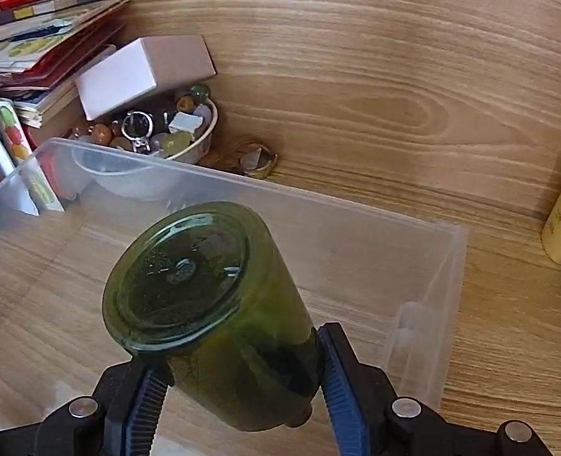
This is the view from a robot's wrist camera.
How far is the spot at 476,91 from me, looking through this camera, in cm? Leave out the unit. 22.4
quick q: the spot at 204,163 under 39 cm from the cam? yes
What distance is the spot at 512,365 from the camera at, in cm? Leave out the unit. 18.8
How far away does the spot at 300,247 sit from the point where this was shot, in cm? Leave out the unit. 20.0
